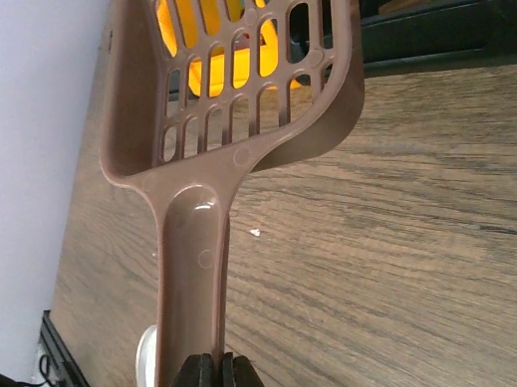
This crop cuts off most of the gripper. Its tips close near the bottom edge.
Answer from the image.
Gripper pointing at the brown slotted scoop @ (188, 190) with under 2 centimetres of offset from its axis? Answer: No
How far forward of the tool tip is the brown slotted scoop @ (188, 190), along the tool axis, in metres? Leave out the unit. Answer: 0.025
